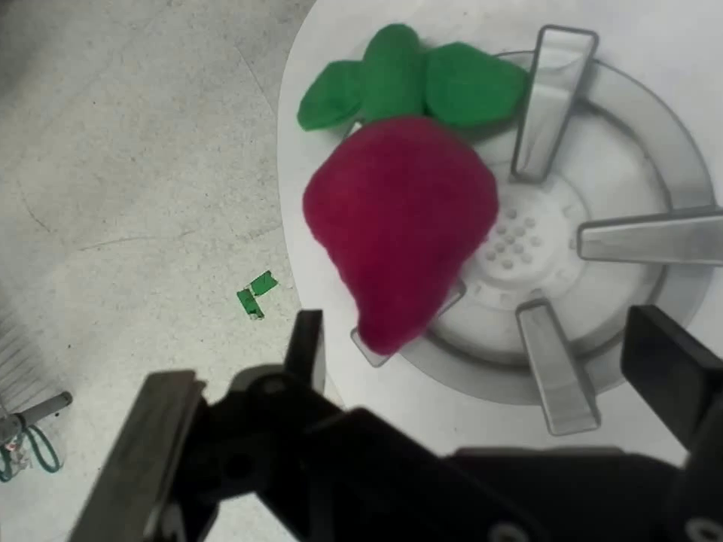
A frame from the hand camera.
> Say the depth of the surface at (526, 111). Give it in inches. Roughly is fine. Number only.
7
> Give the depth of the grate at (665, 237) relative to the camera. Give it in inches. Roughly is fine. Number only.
7
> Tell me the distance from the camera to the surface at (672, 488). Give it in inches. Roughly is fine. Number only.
3
